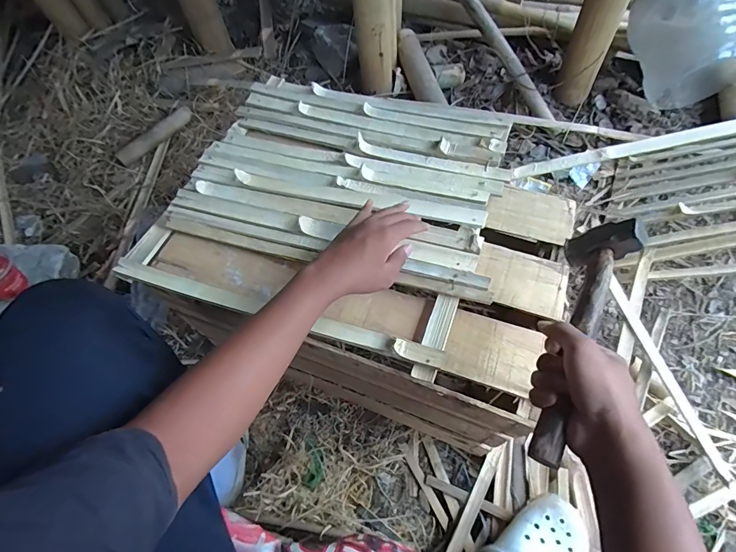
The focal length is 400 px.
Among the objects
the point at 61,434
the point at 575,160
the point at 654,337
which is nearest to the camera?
the point at 61,434

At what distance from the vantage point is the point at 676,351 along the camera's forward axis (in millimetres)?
856

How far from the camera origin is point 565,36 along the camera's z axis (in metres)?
1.113

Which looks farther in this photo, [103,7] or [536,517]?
[103,7]

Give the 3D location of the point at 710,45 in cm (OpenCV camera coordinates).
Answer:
(80.4, -54.2, 93.8)

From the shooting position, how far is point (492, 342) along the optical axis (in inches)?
20.88

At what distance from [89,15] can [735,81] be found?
1.855m

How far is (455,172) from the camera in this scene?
647mm

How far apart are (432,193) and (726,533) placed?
78.9cm

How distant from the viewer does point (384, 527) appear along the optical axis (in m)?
0.737

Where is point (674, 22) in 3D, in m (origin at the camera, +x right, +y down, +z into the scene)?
(0.785, -0.649, 1.020)

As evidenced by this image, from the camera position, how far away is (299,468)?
720 millimetres

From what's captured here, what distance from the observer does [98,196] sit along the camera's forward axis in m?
1.008

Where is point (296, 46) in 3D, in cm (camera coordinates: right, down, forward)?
(-22.9, -73.9, 128.3)

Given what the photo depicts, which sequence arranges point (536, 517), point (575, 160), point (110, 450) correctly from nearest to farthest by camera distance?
point (110, 450) < point (536, 517) < point (575, 160)

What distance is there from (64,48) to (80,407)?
1261mm

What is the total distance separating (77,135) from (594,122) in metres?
1.427

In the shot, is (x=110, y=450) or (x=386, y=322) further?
(x=386, y=322)

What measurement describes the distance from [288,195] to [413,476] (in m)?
0.578

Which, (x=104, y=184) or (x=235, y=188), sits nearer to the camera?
(x=235, y=188)

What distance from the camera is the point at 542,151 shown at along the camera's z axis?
1093 millimetres

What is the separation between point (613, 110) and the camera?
1112 mm

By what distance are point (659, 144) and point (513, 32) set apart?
22.13 inches
